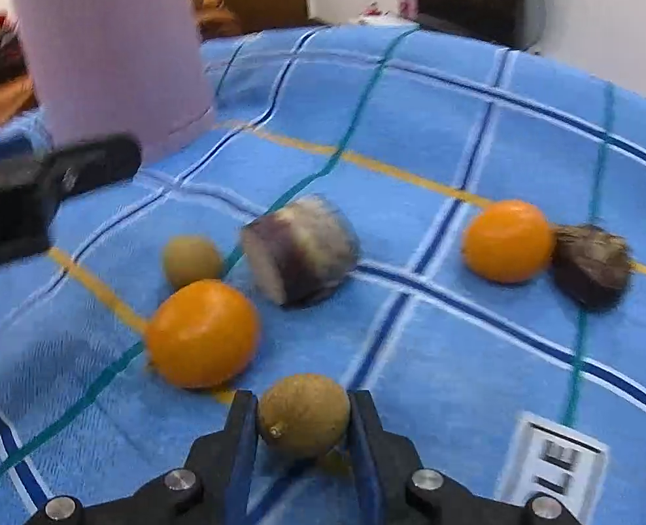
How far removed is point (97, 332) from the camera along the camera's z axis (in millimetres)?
151

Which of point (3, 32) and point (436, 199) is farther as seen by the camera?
point (3, 32)

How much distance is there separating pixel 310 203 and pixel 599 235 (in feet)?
0.432

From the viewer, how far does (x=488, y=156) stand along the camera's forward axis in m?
0.219

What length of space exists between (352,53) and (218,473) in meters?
0.283

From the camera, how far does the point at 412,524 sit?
6.4cm

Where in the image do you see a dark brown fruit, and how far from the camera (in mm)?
[592,265], 146 mm

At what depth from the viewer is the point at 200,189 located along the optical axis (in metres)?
0.225

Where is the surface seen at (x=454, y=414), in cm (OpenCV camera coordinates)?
(4.5, 5.0, 12.4)

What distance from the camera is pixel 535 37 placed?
1278mm

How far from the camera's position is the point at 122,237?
0.647 ft

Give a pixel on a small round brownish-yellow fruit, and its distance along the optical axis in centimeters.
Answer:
[305,416], 10.2 centimeters

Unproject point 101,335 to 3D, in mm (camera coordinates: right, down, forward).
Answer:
(-94, 30, 150)

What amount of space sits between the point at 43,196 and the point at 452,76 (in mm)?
248

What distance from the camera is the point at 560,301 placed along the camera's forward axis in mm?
159

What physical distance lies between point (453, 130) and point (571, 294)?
0.123 m

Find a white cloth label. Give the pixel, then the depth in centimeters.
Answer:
(553, 454), 10.9 centimeters

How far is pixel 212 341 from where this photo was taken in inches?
4.92

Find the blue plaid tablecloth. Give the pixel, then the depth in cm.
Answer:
(458, 353), 14.1 cm

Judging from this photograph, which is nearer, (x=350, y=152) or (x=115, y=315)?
(x=115, y=315)

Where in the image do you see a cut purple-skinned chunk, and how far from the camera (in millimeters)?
(303, 258), 148 millimeters
